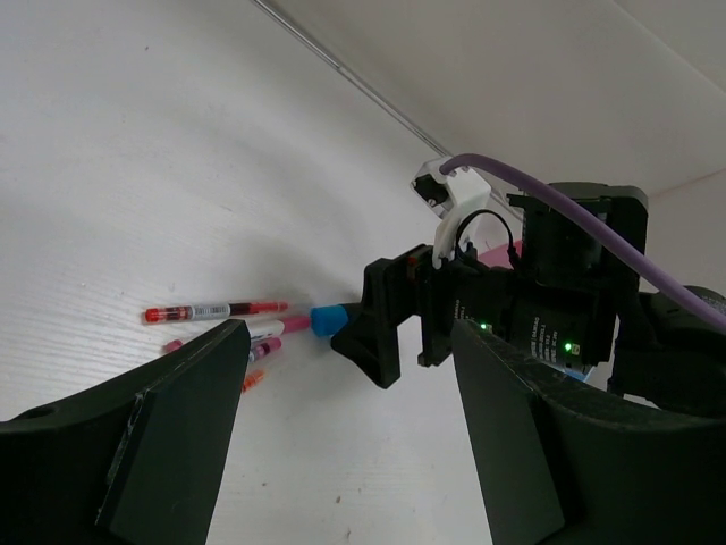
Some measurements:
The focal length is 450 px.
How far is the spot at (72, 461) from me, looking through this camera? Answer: 0.061 metres
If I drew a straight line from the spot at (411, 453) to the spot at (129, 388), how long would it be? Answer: 0.382 metres
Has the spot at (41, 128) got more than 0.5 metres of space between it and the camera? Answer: No
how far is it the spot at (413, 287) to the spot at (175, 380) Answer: 0.252 metres
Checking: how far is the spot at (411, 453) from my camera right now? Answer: 0.428 metres
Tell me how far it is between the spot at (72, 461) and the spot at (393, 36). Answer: 0.619 metres
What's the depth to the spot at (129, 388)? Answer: 0.087 metres
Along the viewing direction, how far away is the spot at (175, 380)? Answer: 0.093 metres
